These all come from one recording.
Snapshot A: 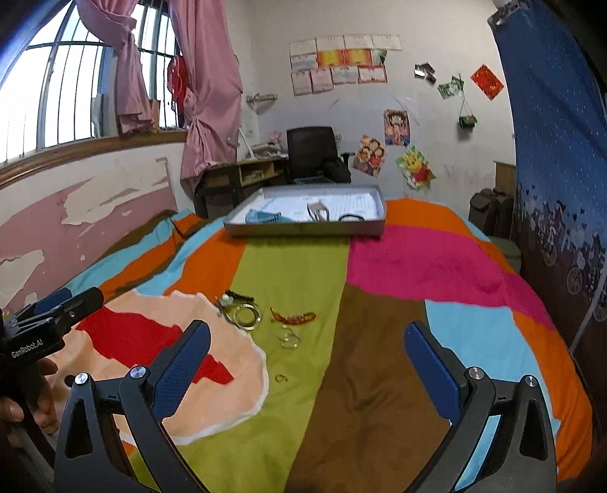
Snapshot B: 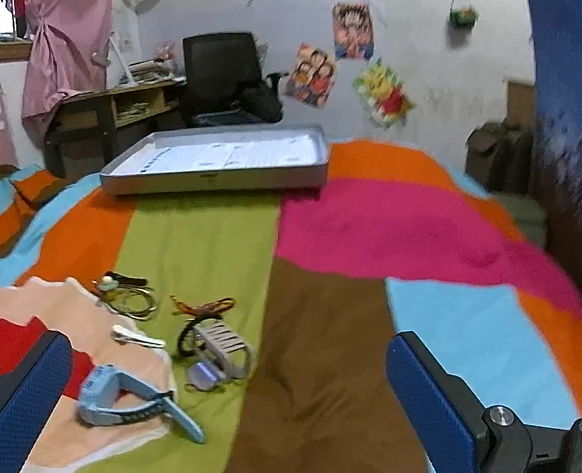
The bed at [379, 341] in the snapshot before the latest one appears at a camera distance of 299 mm.
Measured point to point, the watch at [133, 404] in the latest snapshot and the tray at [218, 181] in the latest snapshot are 312 mm apart.
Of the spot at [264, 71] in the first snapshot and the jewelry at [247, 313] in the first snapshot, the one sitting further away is the spot at [264, 71] in the first snapshot.
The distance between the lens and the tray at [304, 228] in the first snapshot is 452 mm.
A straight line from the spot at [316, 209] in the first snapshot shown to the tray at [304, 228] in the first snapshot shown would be 45 mm long.
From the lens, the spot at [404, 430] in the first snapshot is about 177 mm away.
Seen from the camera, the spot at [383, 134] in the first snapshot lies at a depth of 1940 mm.
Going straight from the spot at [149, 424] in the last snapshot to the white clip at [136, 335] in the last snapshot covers 116 mm.
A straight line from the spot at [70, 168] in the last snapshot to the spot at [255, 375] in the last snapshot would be 1466 mm long.
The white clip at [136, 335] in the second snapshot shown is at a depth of 363 mm.
